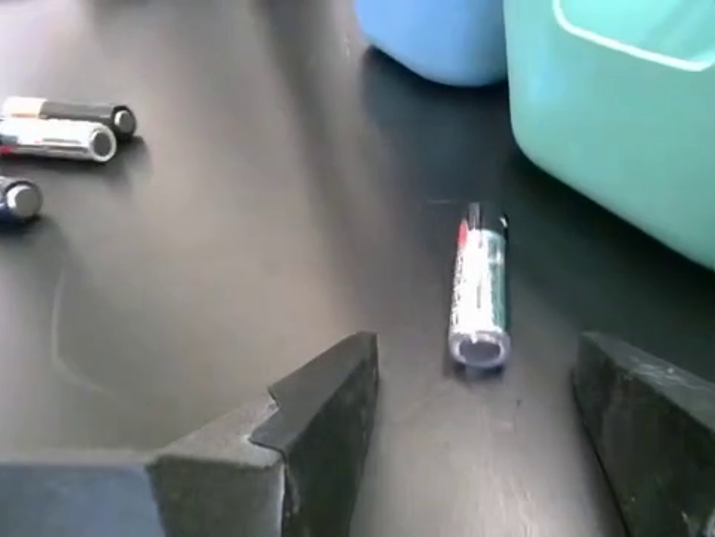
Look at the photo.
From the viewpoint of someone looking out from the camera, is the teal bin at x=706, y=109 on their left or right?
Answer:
Right
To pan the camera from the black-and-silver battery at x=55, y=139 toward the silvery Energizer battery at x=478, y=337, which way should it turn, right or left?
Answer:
Right
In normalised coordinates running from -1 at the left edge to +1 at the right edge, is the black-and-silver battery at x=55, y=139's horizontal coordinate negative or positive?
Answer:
Negative
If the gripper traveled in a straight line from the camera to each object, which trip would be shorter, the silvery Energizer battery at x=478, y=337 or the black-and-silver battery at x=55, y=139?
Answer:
The silvery Energizer battery
